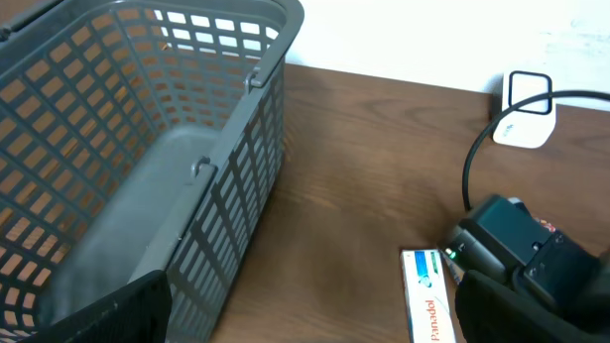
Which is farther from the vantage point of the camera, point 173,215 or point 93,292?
point 93,292

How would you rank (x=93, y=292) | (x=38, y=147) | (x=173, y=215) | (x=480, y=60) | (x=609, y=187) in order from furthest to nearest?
(x=480, y=60) > (x=609, y=187) > (x=93, y=292) > (x=38, y=147) > (x=173, y=215)

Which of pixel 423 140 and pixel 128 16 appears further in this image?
pixel 423 140

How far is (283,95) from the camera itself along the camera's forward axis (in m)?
0.408

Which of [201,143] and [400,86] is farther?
[400,86]

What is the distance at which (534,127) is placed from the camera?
54.1 cm

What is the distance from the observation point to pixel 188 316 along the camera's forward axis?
0.291m

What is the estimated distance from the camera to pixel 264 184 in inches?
17.09

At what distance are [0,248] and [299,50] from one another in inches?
23.44

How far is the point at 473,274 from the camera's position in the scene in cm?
8.7

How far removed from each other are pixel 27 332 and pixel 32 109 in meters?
0.252

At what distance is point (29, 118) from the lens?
36.5cm

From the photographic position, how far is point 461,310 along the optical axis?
3.59 inches

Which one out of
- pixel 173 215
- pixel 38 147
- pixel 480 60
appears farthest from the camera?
pixel 480 60

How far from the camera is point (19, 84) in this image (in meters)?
0.351

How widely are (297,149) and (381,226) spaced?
0.679 ft

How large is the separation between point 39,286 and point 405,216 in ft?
1.656

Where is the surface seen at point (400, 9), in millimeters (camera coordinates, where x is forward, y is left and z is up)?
(589, -176, 299)

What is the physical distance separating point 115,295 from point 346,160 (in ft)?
1.689

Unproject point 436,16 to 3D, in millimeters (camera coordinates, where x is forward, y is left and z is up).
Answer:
(580, -241, 283)

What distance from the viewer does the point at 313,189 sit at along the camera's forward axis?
0.539m

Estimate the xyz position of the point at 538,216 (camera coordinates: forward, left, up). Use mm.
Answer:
(494, -368, -71)

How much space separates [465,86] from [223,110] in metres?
0.499
